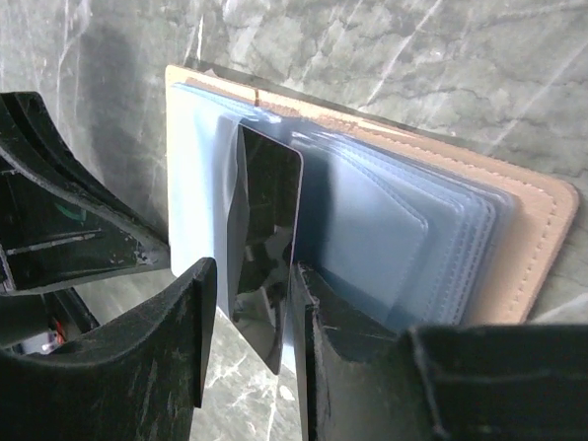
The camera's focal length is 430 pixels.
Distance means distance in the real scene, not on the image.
- line length the point at (x=100, y=294) to the point at (x=370, y=290): 29.0 cm
- distance camera to the point at (x=405, y=229): 11.9 cm
- the point at (x=348, y=148) camera distance: 12.8 cm
- depth at the point at (x=270, y=410): 20.7 cm
